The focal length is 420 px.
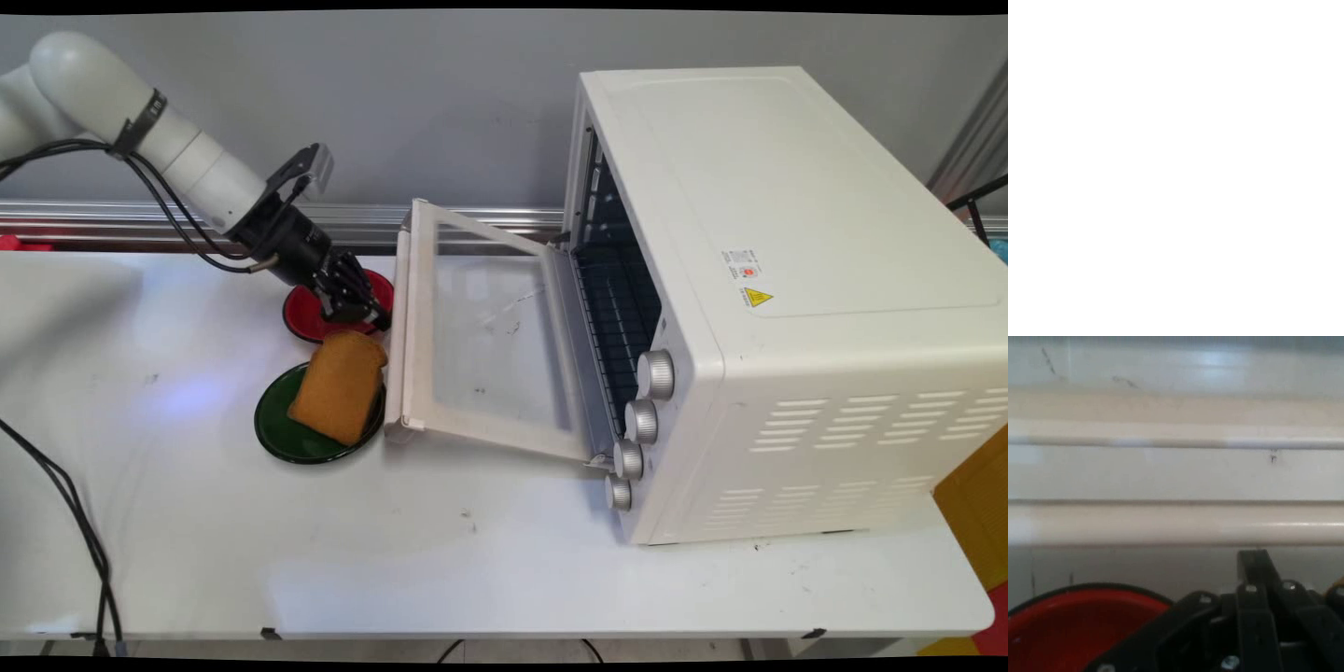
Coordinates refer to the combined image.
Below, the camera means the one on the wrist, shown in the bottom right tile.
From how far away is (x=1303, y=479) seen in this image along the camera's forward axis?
320mm

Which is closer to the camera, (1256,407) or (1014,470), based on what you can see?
(1256,407)

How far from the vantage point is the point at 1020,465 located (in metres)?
0.30

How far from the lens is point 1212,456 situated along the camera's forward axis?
1.045 feet

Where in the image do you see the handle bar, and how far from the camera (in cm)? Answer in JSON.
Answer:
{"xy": [1177, 523], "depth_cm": 16.6}

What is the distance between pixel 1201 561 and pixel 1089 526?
0.14 metres

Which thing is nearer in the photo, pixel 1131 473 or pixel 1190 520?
pixel 1190 520

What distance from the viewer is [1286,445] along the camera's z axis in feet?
0.53

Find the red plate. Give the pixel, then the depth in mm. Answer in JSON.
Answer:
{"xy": [1059, 630], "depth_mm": 238}

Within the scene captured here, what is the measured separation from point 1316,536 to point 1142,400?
0.09 metres

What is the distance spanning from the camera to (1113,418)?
0.504 feet

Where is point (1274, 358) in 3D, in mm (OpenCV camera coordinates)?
(82, -121, 354)

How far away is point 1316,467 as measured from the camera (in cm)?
32.4

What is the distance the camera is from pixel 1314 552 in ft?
0.98

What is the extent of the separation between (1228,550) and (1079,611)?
0.368 ft

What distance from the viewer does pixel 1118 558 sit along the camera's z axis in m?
0.28

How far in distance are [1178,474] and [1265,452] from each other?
0.230 feet

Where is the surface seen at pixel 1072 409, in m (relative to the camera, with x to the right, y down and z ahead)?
(-0.037, -0.034, 0.153)
